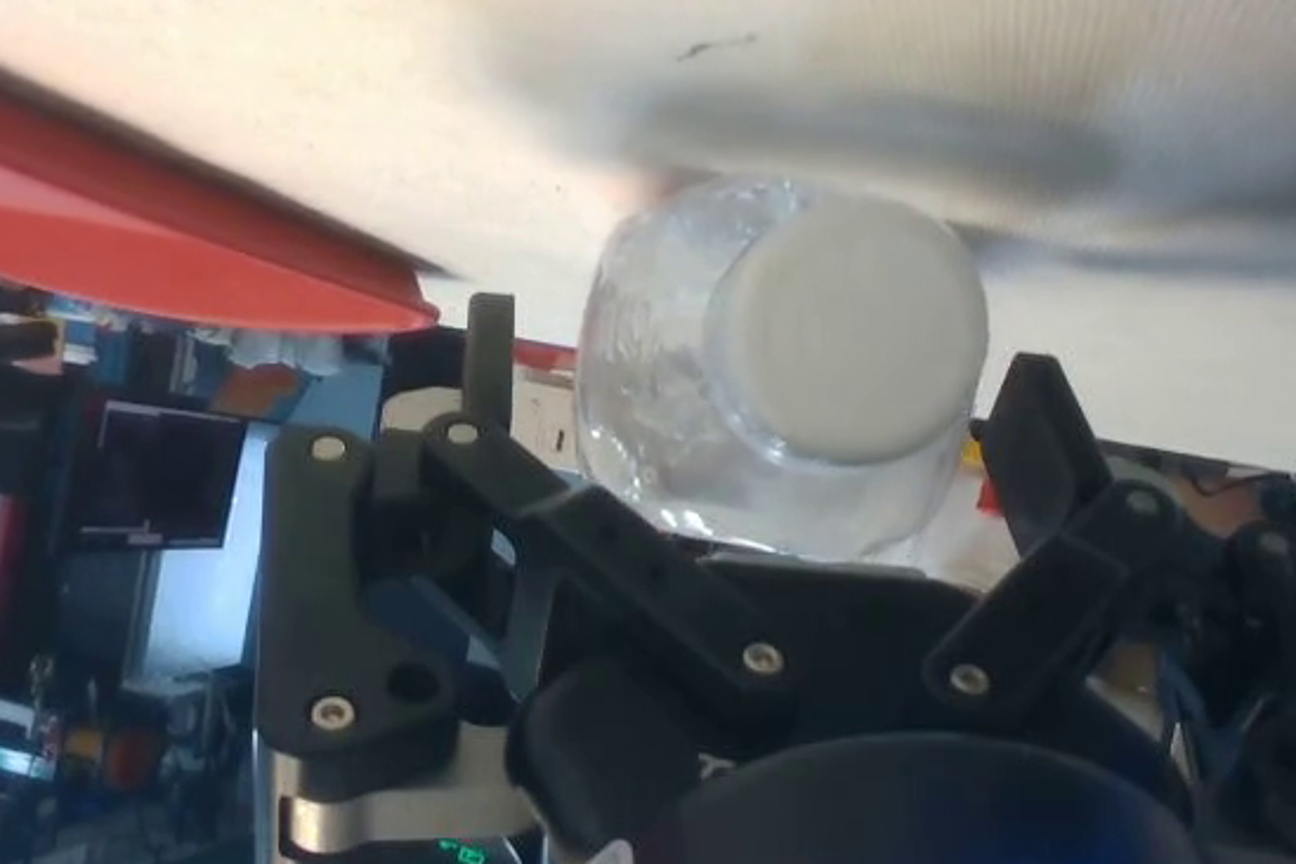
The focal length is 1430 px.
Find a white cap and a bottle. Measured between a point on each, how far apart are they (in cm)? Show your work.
White cap: at (851, 317), depth ≈ 16.8 cm
Bottle: at (787, 334), depth ≈ 17.0 cm
Gap across the image ≈ 0.7 cm
Depth gap = 17.0 - 16.8 = 0.2 cm
Total distance = √(gap across the image² + depth gap²) = √(0.7² + 0.2²) = 0.7 cm
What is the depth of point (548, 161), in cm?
25.6
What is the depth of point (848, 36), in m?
0.154
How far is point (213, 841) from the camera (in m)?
4.621
